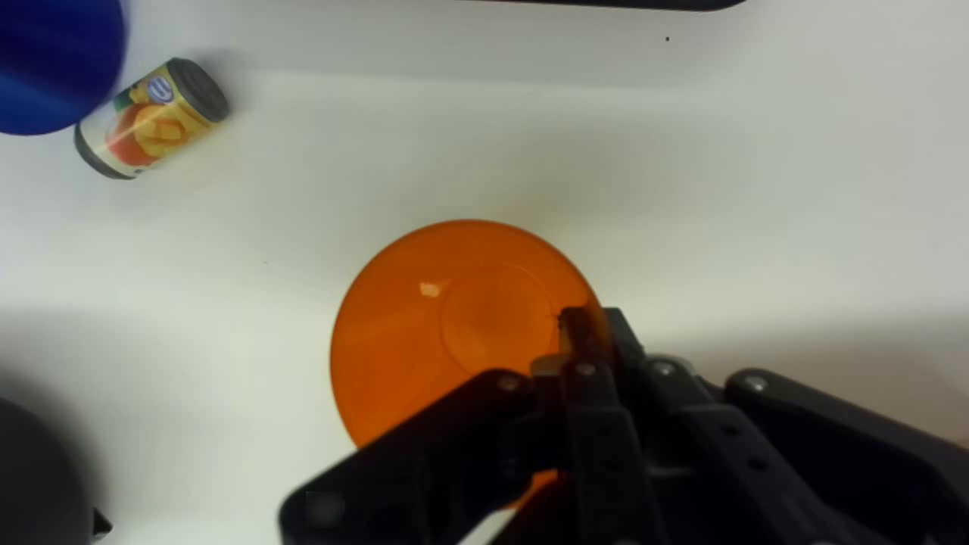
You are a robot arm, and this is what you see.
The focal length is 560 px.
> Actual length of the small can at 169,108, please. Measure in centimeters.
About 5.7 cm, I think.
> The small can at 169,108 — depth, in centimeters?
Roughly 21.2 cm from the viewpoint.
